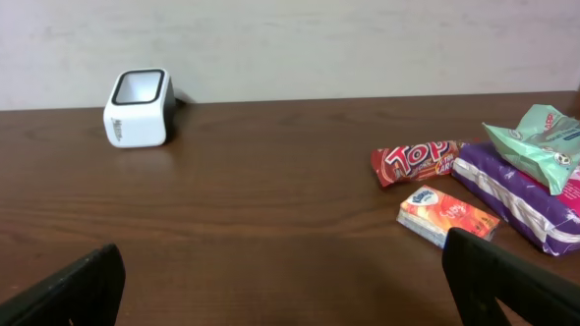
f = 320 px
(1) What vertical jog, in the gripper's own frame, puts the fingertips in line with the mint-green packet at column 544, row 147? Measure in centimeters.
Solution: down: 5.0 cm
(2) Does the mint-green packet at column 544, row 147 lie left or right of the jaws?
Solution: right
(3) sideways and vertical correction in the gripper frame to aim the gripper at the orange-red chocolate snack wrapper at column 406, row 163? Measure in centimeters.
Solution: right: 14.9 cm and down: 9.5 cm
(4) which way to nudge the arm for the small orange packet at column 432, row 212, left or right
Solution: right
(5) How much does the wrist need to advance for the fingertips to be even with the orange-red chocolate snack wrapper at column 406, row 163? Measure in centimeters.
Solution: 25.1 cm
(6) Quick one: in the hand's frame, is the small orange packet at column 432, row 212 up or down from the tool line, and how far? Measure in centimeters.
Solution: down: 10.7 cm
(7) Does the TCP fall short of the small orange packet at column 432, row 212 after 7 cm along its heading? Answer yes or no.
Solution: yes
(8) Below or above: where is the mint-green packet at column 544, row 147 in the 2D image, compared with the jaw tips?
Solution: above
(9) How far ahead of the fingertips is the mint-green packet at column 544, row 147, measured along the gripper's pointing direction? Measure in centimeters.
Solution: 19.6 cm
